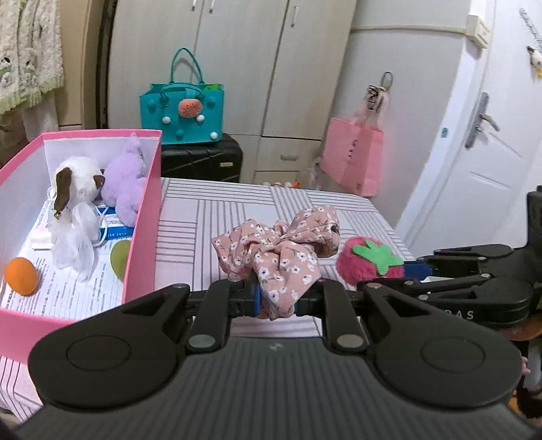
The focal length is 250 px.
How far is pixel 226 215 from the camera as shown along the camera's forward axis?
0.367 meters

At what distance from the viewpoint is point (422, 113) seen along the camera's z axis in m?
0.698

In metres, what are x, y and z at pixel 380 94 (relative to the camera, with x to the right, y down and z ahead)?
(0.408, -0.438, 0.835)

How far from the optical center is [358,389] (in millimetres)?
43

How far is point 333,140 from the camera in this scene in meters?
1.060

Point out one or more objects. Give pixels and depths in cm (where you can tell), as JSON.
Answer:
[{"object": "pink box", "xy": [146, 217]}, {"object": "striped bed", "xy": [237, 206], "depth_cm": 39.3}, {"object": "white-and-brown plush", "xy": [78, 179], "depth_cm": 23.5}, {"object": "purple plush", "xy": [127, 176], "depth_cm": 27.4}, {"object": "orange ball", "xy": [21, 276]}]

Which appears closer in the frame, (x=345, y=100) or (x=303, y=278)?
(x=303, y=278)

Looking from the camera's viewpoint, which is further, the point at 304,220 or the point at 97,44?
the point at 97,44

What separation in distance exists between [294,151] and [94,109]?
1059 millimetres

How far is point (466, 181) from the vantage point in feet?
2.576

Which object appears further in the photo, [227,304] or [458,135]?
[458,135]

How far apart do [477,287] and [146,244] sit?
0.257 m

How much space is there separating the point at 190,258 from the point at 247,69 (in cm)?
92.7

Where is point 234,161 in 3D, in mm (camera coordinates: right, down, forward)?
(-150, -180, 944)

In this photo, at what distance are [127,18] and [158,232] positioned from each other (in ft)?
2.996

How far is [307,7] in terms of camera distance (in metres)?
0.842

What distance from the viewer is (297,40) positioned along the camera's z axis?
36.60 inches

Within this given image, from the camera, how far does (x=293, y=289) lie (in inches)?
4.21
